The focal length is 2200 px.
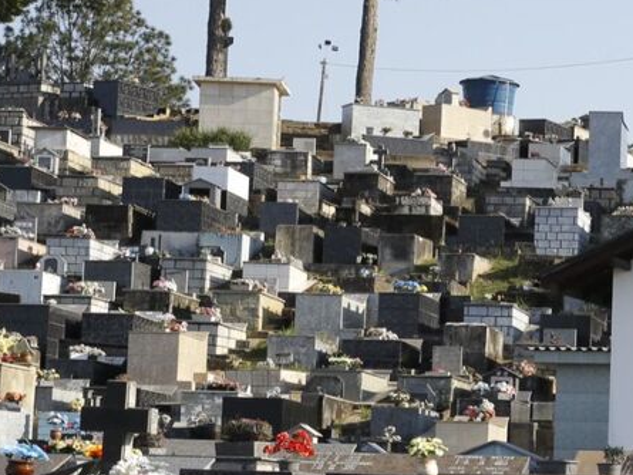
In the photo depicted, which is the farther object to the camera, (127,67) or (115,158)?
(127,67)

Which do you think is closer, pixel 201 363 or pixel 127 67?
pixel 201 363

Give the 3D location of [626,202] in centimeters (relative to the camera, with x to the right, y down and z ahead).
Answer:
(638, -72, 4560)

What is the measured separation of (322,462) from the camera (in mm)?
19900

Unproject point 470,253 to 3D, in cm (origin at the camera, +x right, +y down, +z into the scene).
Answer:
(278, 30, 3998)

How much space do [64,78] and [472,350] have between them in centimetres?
4755

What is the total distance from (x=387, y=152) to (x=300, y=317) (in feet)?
60.2

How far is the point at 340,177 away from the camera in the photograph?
1947 inches

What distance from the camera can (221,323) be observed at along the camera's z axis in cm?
3342

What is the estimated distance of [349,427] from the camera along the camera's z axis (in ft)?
88.9

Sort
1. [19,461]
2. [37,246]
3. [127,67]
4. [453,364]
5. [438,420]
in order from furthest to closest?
[127,67] → [37,246] → [453,364] → [438,420] → [19,461]

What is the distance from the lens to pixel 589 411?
24536mm

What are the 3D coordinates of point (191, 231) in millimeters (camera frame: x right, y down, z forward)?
(-2276, -117, 40067)

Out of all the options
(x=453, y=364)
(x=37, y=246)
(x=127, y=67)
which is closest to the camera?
(x=453, y=364)

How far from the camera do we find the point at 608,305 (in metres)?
24.1

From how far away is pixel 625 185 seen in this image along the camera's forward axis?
155ft

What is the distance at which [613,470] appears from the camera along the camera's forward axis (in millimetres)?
14586

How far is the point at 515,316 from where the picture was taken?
3459 cm

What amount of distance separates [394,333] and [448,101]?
2946cm

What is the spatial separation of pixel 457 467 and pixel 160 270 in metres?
18.5

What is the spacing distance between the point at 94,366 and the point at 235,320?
5.06 metres

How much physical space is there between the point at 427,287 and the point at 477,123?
25.1 metres

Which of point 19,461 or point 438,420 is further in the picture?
point 438,420
